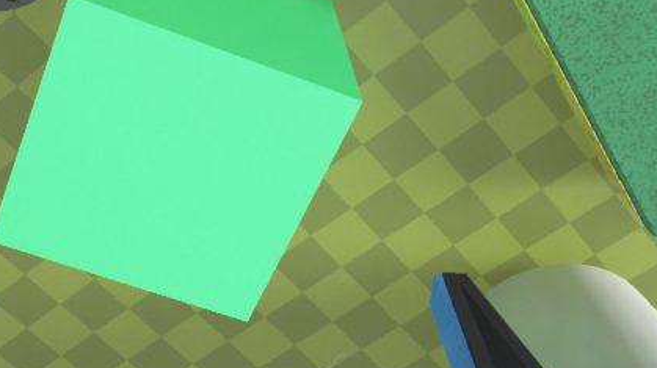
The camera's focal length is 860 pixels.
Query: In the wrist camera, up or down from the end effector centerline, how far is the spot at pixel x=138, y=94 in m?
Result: 0.002 up
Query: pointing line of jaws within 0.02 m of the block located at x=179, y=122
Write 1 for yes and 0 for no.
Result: 1
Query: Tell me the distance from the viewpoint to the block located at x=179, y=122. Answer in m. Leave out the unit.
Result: 0.173
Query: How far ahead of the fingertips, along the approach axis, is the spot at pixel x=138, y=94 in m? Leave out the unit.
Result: 0.055
